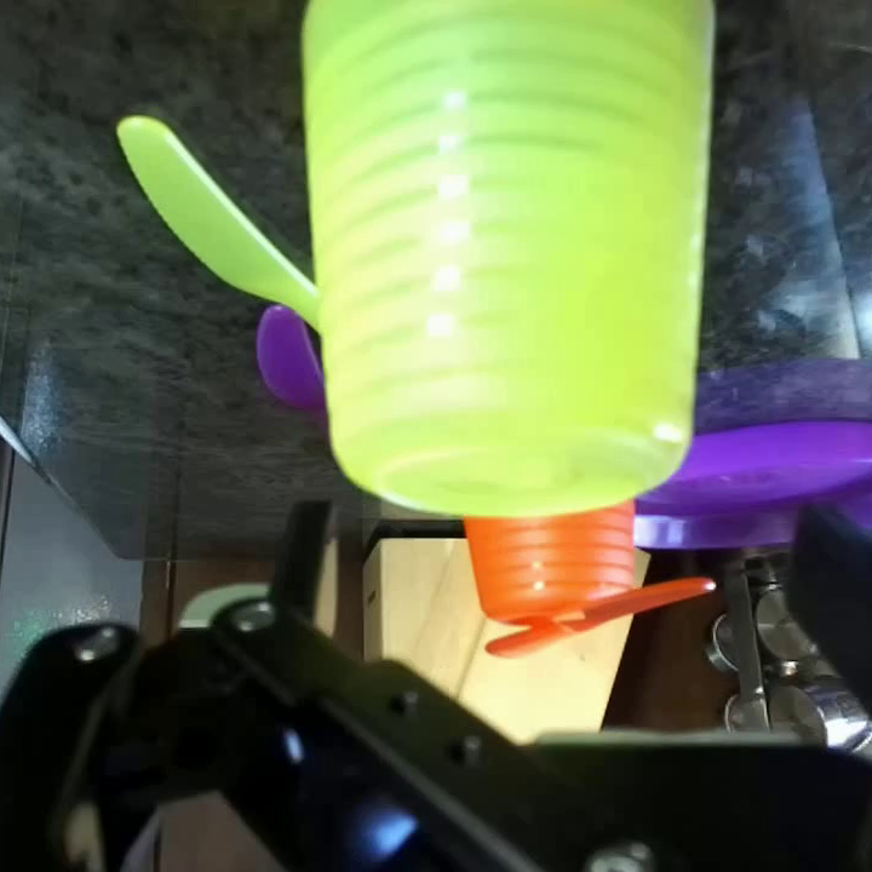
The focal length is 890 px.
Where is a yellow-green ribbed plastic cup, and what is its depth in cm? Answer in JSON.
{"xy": [506, 113], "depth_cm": 12.4}
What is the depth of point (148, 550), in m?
0.623
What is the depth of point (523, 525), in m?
0.321
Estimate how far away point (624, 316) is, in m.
0.123
